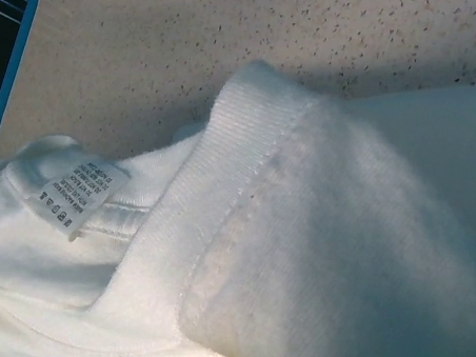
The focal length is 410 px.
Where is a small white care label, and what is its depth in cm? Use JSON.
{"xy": [68, 198], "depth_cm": 16.8}
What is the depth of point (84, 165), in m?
0.178
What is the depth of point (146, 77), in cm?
38.0
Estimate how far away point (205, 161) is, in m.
0.075
